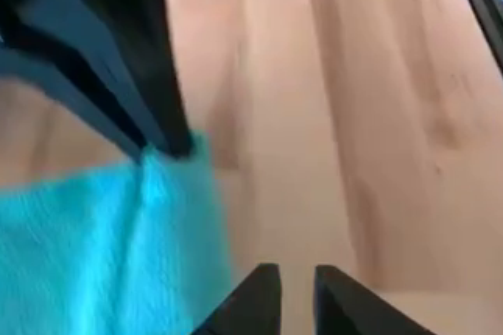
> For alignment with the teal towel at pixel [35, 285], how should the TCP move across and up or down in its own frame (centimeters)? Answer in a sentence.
Aligning the claw with the teal towel at pixel [35, 285] in the gripper frame takes 9.1cm to the left and 3.4cm down.
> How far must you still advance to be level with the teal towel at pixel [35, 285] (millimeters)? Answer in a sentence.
Depth-wise, along the approach, the teal towel at pixel [35, 285] lies in front of the fingers by 62mm.
